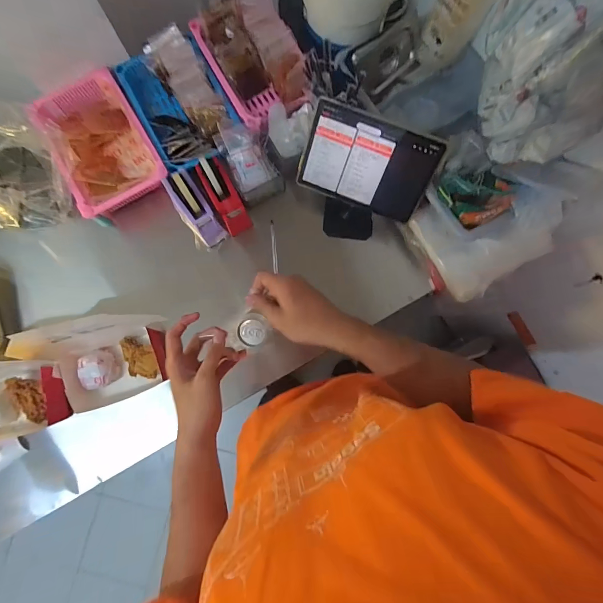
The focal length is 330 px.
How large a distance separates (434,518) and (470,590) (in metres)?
0.038

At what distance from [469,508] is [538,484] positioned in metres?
0.044

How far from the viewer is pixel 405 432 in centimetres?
26.5

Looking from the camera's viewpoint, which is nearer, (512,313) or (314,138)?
(314,138)

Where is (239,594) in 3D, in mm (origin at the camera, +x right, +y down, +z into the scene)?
(-42, 196, 220)

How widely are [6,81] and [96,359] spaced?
0.587m

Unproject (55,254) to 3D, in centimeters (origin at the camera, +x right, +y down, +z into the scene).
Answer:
(-67.6, -12.8, 89.9)

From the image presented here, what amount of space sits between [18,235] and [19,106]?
31.0 centimetres

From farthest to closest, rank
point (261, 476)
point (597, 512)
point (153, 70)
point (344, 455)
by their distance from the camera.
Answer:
point (153, 70)
point (261, 476)
point (344, 455)
point (597, 512)

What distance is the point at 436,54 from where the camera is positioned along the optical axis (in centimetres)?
71.5

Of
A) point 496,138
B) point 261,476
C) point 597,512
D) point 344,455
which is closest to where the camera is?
point 597,512

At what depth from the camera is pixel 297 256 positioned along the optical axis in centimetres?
90.5

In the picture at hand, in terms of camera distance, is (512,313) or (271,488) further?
(512,313)

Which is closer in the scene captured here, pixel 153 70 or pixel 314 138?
pixel 314 138

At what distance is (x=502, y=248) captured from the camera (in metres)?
0.690

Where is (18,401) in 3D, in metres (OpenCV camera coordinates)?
(-0.565, 0.199, 0.653)

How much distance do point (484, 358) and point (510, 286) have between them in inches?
14.17

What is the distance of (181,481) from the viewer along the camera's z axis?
14.47 inches

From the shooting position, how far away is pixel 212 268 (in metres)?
0.874

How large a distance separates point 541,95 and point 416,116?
0.262 metres

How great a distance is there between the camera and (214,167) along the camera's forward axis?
707 millimetres

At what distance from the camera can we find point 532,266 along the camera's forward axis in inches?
36.16

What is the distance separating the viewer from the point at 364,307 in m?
0.920
